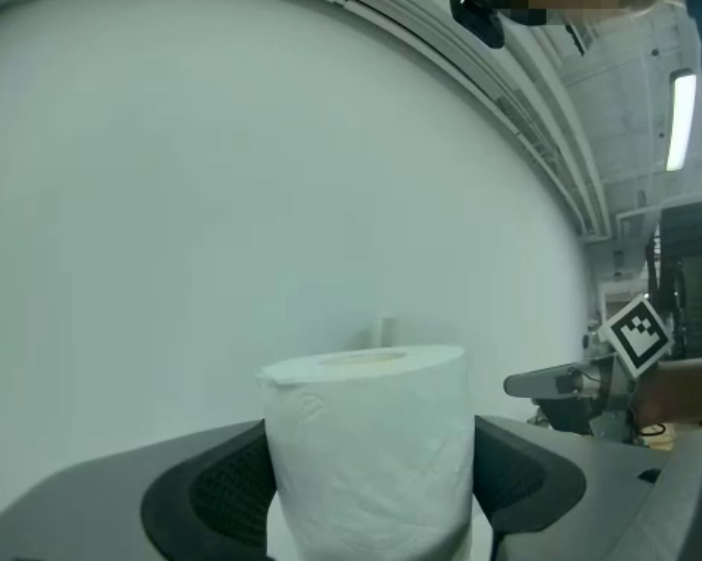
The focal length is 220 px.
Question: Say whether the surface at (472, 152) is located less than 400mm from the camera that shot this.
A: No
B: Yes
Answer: A: No

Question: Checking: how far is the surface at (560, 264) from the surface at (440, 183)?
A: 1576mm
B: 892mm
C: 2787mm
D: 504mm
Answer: A: 1576mm

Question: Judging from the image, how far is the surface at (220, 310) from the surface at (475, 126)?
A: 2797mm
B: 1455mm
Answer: B: 1455mm

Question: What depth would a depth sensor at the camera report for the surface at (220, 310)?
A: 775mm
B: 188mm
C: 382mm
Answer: C: 382mm

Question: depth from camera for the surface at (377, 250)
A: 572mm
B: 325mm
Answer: A: 572mm

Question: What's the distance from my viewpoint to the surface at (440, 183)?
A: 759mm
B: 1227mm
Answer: A: 759mm

